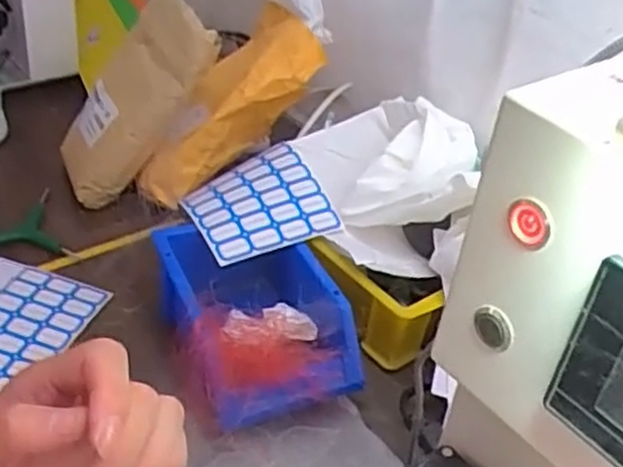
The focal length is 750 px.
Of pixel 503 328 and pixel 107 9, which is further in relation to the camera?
pixel 107 9

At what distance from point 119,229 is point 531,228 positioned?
1.606 feet

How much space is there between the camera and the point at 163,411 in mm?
323

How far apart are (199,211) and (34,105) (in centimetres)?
32.4

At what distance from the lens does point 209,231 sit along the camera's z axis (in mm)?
634

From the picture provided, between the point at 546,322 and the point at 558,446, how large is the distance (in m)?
0.063

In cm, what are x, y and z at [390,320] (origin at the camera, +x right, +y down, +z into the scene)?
(6.7, 7.4, 63.5)

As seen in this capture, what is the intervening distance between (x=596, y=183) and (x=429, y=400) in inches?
14.22

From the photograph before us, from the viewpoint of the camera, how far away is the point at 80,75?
35.45 inches

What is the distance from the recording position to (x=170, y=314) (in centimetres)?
65.4

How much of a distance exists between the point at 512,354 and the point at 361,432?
270 mm

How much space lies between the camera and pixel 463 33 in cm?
75.7

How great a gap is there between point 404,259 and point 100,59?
1.694ft

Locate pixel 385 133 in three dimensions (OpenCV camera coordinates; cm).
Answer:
(7.3, -9.8, 72.9)

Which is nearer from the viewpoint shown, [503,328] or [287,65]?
[503,328]

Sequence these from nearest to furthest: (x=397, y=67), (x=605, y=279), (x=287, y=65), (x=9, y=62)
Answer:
1. (x=605, y=279)
2. (x=287, y=65)
3. (x=397, y=67)
4. (x=9, y=62)

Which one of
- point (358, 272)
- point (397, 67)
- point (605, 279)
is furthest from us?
point (397, 67)

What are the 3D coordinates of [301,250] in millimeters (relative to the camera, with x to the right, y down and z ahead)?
(-9, 14, 639)

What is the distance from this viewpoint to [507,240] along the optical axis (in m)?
0.323

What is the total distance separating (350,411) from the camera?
60.0 centimetres

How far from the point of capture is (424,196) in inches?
24.81

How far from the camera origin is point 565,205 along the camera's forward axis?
0.296 m

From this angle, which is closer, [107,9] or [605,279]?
[605,279]
